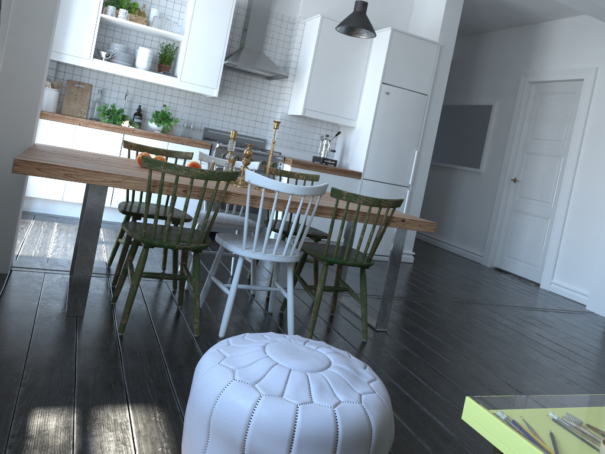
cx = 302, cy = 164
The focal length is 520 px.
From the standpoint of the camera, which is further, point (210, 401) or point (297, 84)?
point (297, 84)

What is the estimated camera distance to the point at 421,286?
4.63 m

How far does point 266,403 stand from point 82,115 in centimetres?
430

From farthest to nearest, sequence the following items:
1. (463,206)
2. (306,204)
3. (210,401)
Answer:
1. (463,206)
2. (306,204)
3. (210,401)

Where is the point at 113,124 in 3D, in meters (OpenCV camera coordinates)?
(-1.70, -0.36, 4.68)

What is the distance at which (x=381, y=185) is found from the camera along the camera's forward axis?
5.37 metres

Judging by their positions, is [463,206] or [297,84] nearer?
[297,84]

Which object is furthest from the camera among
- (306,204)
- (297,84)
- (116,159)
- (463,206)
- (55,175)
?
(463,206)

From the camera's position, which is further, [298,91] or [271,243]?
[298,91]

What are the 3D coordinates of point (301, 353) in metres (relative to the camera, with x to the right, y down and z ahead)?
(0.00, 0.57, 1.58)

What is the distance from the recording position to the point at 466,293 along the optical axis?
15.5 ft

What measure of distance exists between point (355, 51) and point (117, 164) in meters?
3.27

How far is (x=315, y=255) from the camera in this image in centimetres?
286

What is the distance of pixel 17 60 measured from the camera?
278cm

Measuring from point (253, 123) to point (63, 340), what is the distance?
12.1 ft

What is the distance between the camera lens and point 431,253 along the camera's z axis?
666 cm

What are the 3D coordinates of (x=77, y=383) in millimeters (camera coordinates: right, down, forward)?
(-811, 789, 1876)

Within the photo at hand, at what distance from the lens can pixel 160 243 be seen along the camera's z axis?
2389mm

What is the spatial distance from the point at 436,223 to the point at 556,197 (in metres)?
3.49

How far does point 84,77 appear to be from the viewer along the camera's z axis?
16.3ft

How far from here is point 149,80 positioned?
484 centimetres

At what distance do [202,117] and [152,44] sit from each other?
877 mm

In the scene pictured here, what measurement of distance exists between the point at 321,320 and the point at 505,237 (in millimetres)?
4077
